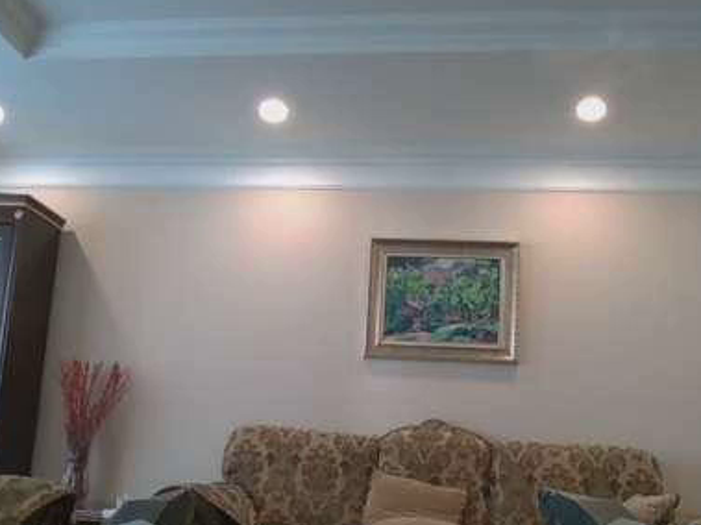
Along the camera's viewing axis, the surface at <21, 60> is 339.4 cm out.
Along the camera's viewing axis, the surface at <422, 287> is 389.3 cm out.
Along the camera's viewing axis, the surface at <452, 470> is 333.0 cm out.
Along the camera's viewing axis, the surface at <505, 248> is 389.5 cm out.
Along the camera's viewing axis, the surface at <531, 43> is 308.2 cm out.
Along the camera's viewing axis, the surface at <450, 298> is 386.2 cm out.
